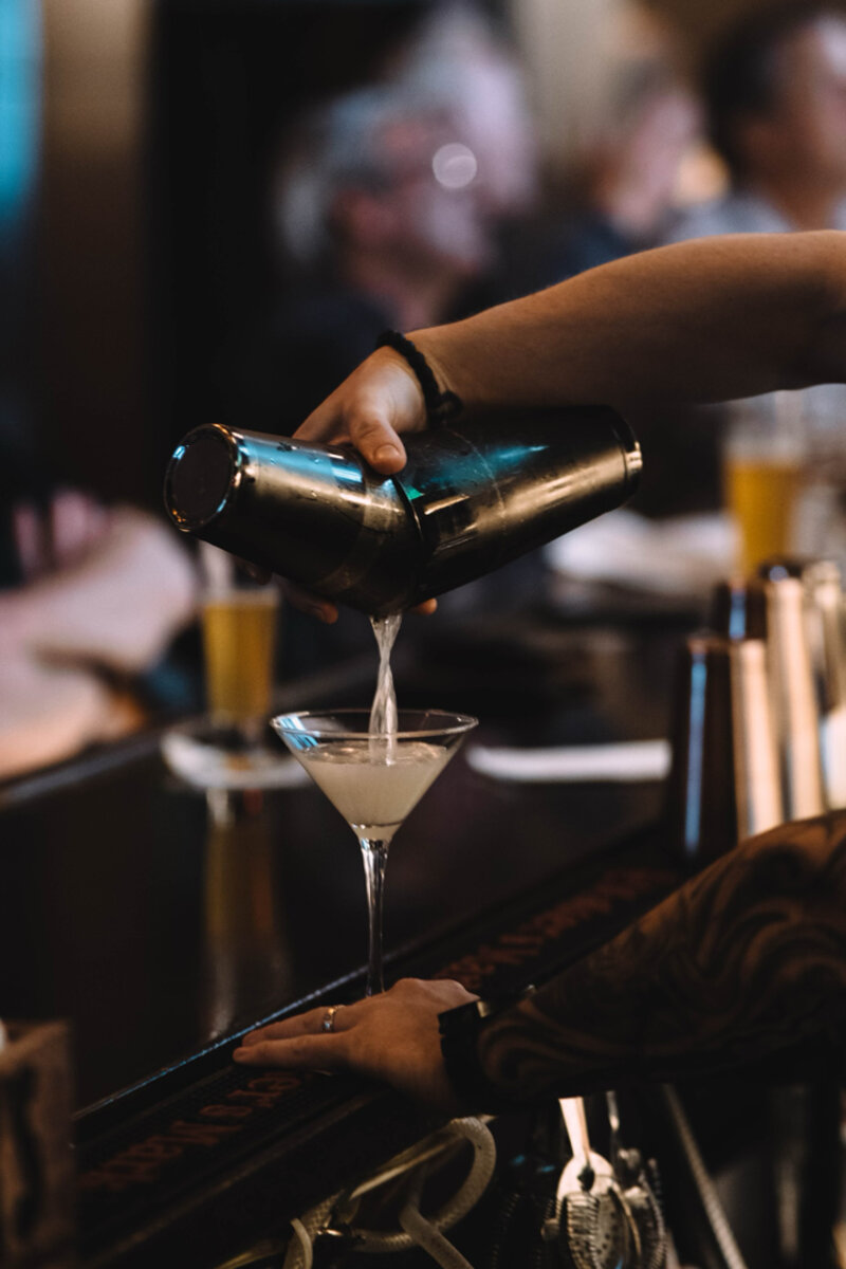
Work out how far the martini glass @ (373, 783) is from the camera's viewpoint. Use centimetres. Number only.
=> 124.6
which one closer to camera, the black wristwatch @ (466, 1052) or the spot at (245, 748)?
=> black wristwatch @ (466, 1052)
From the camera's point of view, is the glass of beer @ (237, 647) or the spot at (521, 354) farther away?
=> glass of beer @ (237, 647)
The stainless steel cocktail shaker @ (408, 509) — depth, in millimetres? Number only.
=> 1209
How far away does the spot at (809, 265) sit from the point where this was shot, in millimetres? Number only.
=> 1384
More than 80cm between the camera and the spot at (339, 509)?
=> Yes.
